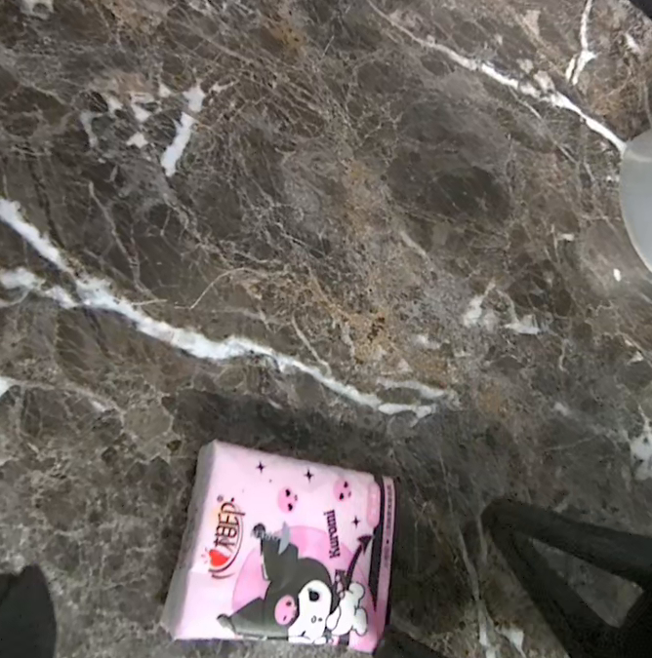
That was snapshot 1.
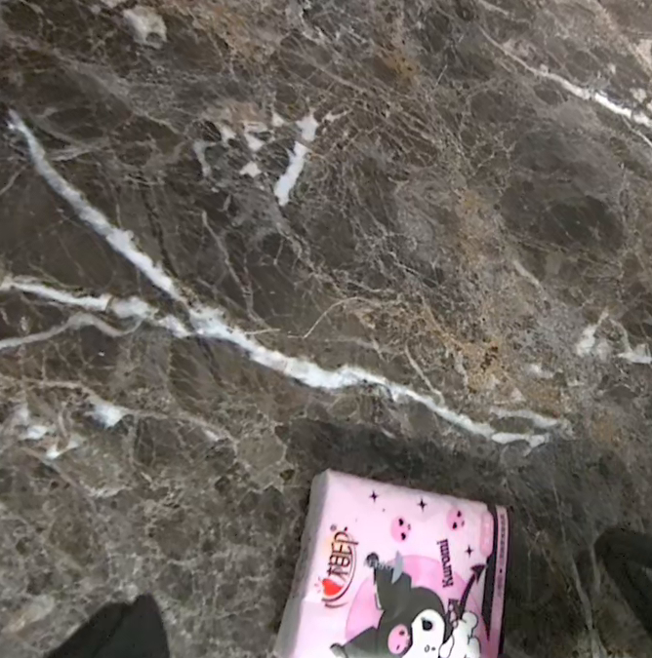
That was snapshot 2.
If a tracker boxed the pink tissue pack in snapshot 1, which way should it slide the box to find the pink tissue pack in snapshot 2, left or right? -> Right.
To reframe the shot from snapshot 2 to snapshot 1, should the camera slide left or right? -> Right.
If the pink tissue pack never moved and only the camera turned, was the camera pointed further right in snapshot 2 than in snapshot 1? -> No.
